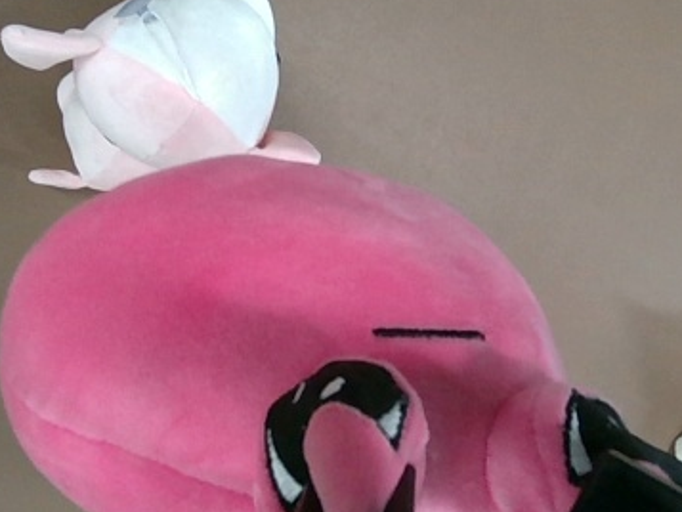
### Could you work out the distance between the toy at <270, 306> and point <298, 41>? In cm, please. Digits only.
38.5

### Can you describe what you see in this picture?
A large bright pink plush toy with black and white details lies in front of a smaller pale pink and white plush on a plain brownish surface.

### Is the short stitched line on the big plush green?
No, the stitched line is black.

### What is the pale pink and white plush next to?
A larger bright pink plush

